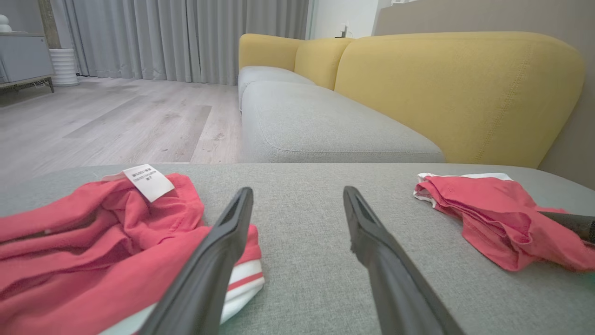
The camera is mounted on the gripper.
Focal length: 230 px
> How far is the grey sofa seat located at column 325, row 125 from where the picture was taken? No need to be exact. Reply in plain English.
Looking through the camera, the grey sofa seat located at column 325, row 125 is about 64 cm away.
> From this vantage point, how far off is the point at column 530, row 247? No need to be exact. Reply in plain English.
Along the camera's viewing axis, the point at column 530, row 247 is 18 cm out.
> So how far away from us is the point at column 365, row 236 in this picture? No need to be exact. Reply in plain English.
The z-distance from the camera to the point at column 365, row 236 is 8 cm.
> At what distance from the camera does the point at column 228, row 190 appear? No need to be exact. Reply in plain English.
Measured from the camera, the point at column 228, row 190 is 28 cm away.
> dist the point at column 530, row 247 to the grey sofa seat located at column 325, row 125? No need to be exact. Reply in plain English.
distance from the point at column 530, row 247 to the grey sofa seat located at column 325, row 125 is roughly 51 cm
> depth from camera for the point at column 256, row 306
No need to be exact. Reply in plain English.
The range from the camera to the point at column 256, row 306 is 15 cm.
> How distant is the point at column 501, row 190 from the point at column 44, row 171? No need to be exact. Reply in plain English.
The Euclidean distance from the point at column 44, row 171 to the point at column 501, row 190 measures 146 cm.
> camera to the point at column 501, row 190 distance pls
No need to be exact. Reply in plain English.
By my estimate, the point at column 501, row 190 is 28 cm from the camera.
